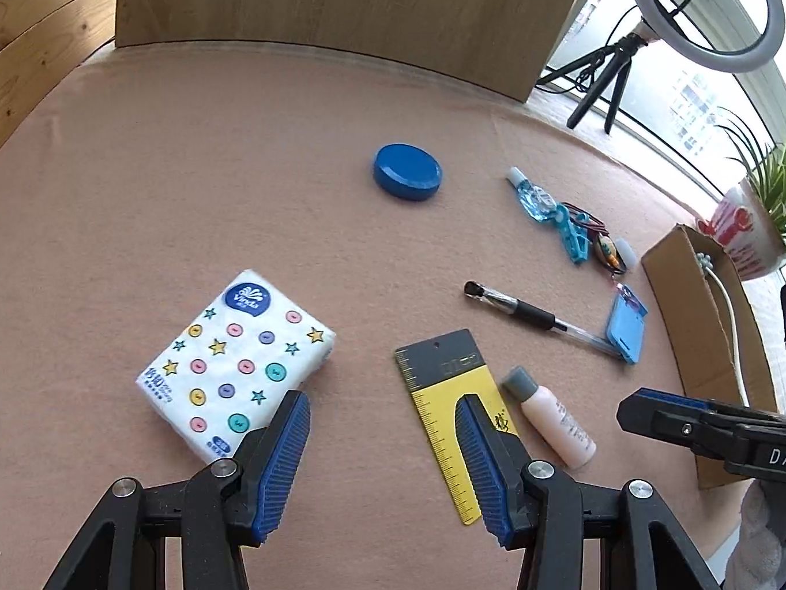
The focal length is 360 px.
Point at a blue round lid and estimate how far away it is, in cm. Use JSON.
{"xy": [407, 172], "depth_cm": 23.4}
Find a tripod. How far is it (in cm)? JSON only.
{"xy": [624, 59], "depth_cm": 33.0}
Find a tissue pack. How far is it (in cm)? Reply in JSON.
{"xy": [235, 363], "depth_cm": 13.0}
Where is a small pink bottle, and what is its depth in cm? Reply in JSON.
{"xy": [548, 416], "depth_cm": 17.3}
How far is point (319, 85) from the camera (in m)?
0.28
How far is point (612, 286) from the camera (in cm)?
26.7
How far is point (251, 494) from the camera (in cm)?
7.1
